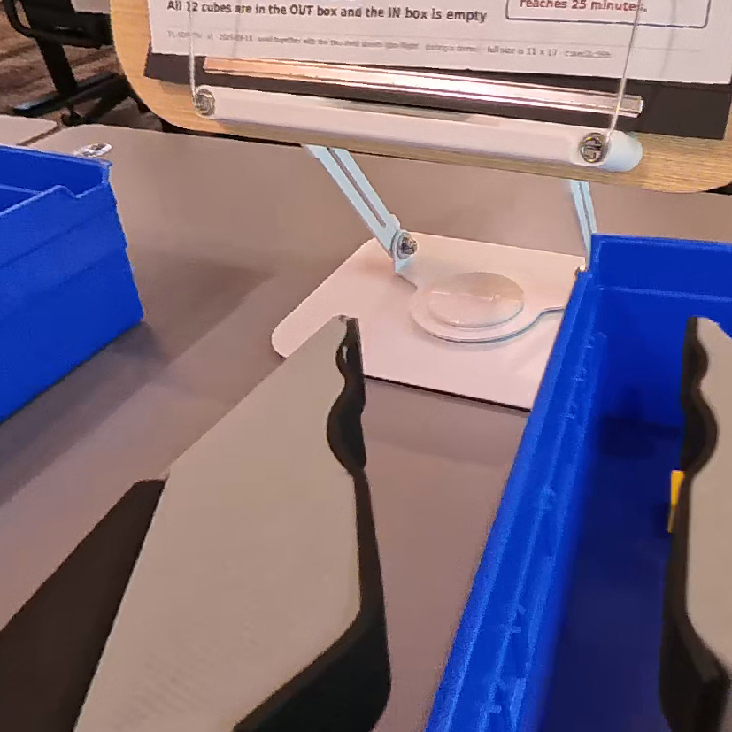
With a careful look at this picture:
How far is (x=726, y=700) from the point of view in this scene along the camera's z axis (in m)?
0.06

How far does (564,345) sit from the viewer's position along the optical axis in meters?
0.25

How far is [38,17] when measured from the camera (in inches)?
116.77

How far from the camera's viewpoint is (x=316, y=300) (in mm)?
495
